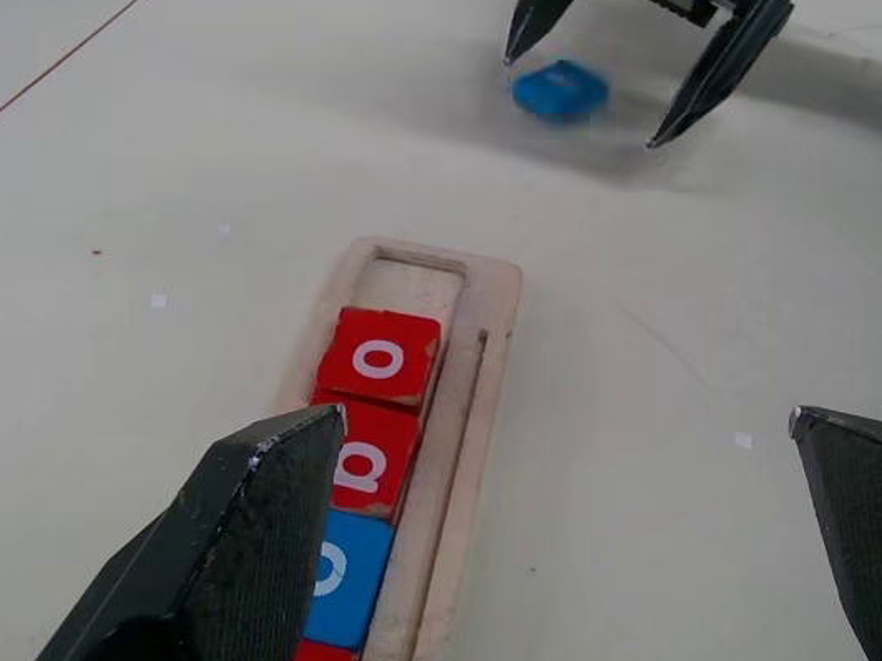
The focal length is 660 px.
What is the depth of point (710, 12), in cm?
28.1
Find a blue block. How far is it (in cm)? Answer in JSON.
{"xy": [356, 545], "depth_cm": 15.9}
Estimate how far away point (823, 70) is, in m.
0.33
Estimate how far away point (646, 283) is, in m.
0.23
